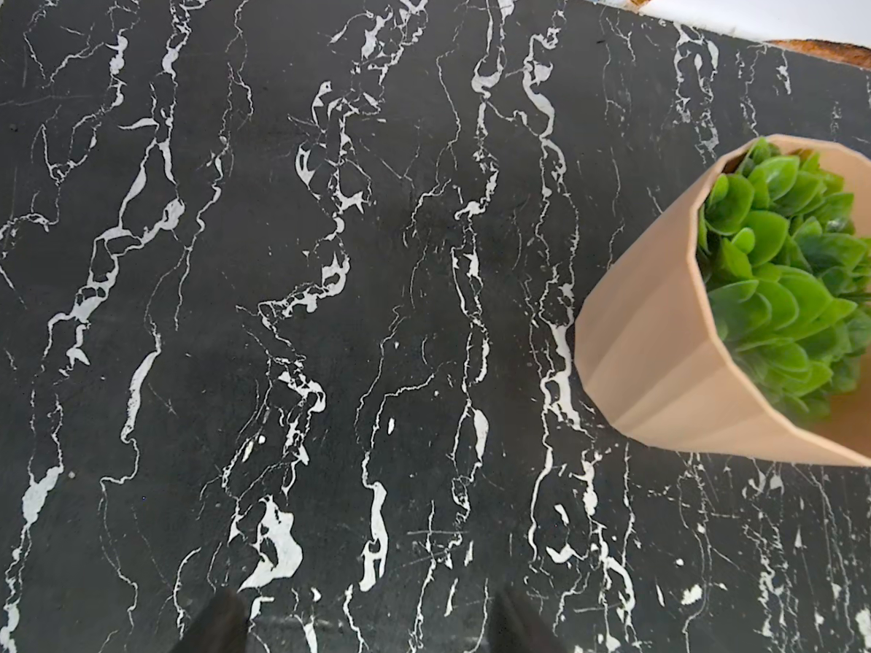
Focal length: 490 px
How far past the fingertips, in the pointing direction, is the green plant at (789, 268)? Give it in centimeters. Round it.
12 cm.
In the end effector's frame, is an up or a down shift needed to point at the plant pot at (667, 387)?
Down.
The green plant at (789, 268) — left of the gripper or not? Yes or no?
No.
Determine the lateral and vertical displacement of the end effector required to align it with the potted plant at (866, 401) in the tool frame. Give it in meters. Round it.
0.22 m right, then 0.04 m down.
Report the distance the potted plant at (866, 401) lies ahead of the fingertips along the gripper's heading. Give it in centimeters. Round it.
12 cm.
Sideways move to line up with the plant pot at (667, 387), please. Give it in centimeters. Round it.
13 cm right.
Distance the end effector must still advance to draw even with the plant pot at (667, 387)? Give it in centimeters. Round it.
12 cm.
